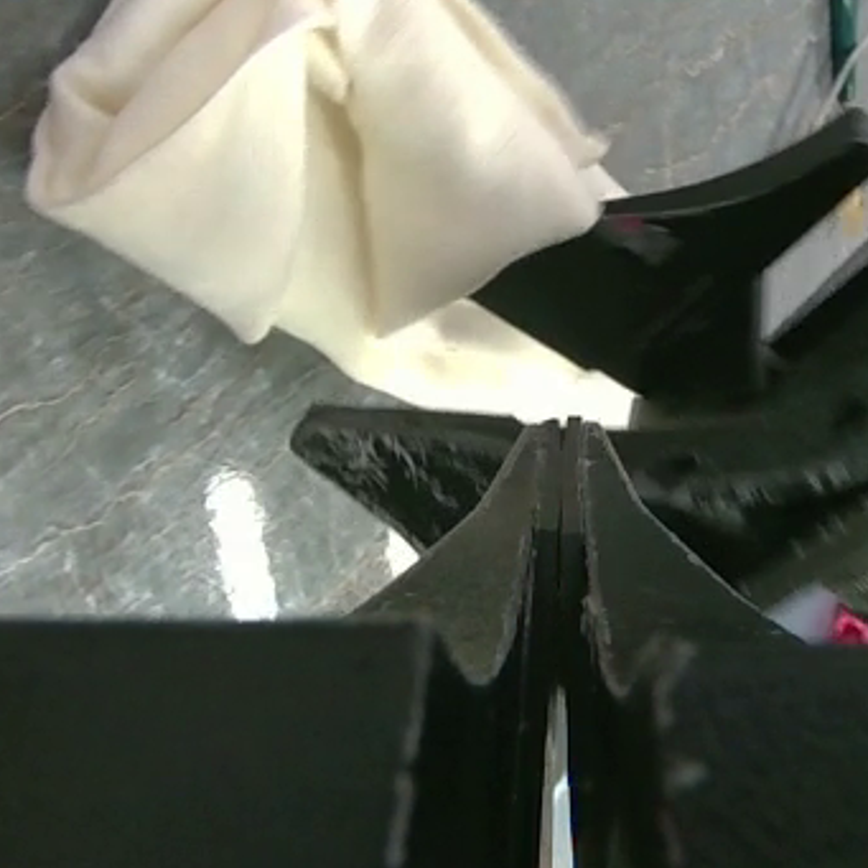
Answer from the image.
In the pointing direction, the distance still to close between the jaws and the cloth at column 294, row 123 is 73 mm.
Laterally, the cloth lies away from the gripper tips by 53 mm left.
